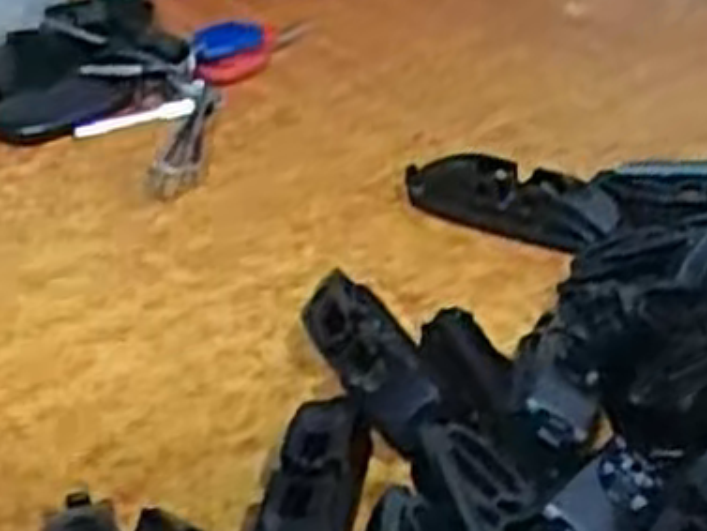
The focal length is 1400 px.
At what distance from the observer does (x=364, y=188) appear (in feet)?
1.548

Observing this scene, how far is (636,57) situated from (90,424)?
281mm

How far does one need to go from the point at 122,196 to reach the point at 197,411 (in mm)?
131

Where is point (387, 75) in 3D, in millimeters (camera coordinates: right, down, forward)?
(14, -76, 561)

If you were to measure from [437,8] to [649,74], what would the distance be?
11.5 cm

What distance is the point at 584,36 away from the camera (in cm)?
57.0

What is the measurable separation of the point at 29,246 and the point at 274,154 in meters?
0.095

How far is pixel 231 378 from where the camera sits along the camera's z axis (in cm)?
39.0

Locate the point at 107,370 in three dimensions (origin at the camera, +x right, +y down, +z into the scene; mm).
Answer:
(-69, 29, 395)

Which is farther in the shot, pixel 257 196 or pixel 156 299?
pixel 257 196

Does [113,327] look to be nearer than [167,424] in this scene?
No

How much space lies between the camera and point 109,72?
55.0 cm

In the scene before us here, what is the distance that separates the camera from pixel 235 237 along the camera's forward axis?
45.5 cm

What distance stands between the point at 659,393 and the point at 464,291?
114mm

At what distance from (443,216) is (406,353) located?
3.82 inches

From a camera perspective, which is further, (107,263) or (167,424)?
(107,263)

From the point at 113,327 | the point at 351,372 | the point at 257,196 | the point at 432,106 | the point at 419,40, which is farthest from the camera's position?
the point at 419,40

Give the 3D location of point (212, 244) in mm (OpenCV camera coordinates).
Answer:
(-45, -7, 452)

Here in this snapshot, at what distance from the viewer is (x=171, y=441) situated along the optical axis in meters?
0.368

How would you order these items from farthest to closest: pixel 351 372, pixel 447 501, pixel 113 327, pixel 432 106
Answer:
1. pixel 432 106
2. pixel 113 327
3. pixel 351 372
4. pixel 447 501

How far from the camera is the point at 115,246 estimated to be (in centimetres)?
45.8

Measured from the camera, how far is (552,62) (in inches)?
21.66

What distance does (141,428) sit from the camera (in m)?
0.373
